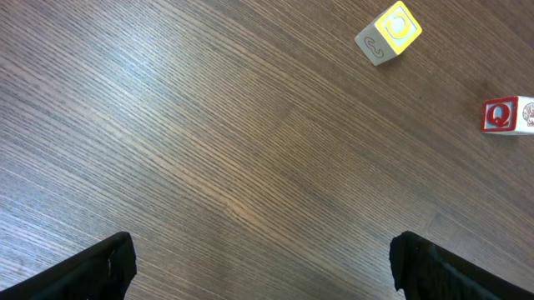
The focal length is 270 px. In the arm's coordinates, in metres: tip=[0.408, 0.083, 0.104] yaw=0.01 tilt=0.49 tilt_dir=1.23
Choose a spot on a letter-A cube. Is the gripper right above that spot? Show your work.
Letter-A cube: at (390, 33)
Going straight down, the gripper lands at: (239, 193)
Error right in the picture ≈ 0.107 m
Error up in the picture ≈ 0.121 m
Picture right, in the arm's axes = (cos(yaw), sin(yaw)) = (cos(0.01), sin(0.01)) = (1.000, 0.010)
Picture up, in the arm's axes = (-sin(yaw), cos(yaw)) = (-0.010, 1.000)
Move = error right · picture right + error up · picture up = 0.107 · (1.000, 0.010) + 0.121 · (-0.010, 1.000) = (0.106, 0.122) m
Target = tip + move = (0.408, 0.083) + (0.106, 0.122) = (0.514, 0.205) m
Length of the move = √(0.106² + 0.122²) = 0.162 m
Lined up (within 0.02 m)? 0.162 ≥ 0.02, so no
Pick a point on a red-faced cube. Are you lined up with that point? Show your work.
Red-faced cube: at (509, 112)
Going straight down, the gripper lands at: (239, 193)
Error right in the picture ≈ 0.226 m
Error up in the picture ≈ 0.069 m
Picture right, in the arm's axes = (cos(yaw), sin(yaw)) = (cos(0.01), sin(0.01)) = (1.000, 0.010)
Picture up, in the arm's axes = (-sin(yaw), cos(yaw)) = (-0.010, 1.000)
Move = error right · picture right + error up · picture up = 0.226 · (1.000, 0.010) + 0.069 · (-0.010, 1.000) = (0.225, 0.071) m
Target = tip + move = (0.408, 0.083) + (0.225, 0.071) = (0.633, 0.154) m
Length of the move = √(0.225² + 0.071²) = 0.236 m
Lined up (within 0.02 m)? 0.236 ≥ 0.02, so no
